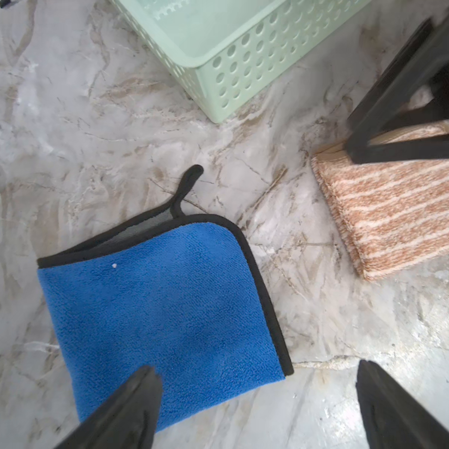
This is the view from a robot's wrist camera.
[INFO] lateral correction for the mint basket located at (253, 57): 5 mm to the left.
[INFO] the blue cloth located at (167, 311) side relative to gripper (left/right): Left.
[INFO] end effector to the blue cloth axial: 90 mm.
[INFO] the mint basket offset above or below gripper aim (wrist camera): 113 mm up.
[INFO] TCP approach offset of the mint basket: 186 mm.
